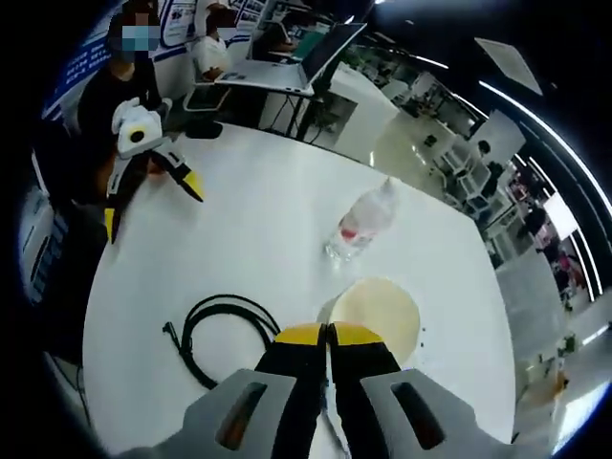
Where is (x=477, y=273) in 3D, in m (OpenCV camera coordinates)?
(0.538, 0.139, 0.556)

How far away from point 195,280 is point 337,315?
8.65 inches

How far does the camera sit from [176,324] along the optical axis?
0.19m

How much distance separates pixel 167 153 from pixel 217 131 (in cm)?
22.1

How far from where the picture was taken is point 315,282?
0.31 metres

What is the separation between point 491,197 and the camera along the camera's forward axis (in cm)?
206.8

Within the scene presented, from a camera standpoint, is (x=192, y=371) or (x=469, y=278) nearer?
(x=192, y=371)

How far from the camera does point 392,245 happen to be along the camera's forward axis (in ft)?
1.43

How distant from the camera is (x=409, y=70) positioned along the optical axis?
3.41 meters

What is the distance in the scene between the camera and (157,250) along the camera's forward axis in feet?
0.75

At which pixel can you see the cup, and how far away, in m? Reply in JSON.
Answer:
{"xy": [375, 314], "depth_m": 0.126}

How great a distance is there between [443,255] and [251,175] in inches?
20.88

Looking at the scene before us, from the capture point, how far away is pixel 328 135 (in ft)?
6.73

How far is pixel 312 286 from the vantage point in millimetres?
308

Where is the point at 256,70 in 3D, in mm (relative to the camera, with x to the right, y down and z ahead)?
(-203, -491, 440)

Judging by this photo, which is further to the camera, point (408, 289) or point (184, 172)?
point (408, 289)

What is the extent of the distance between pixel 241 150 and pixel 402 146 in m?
3.48
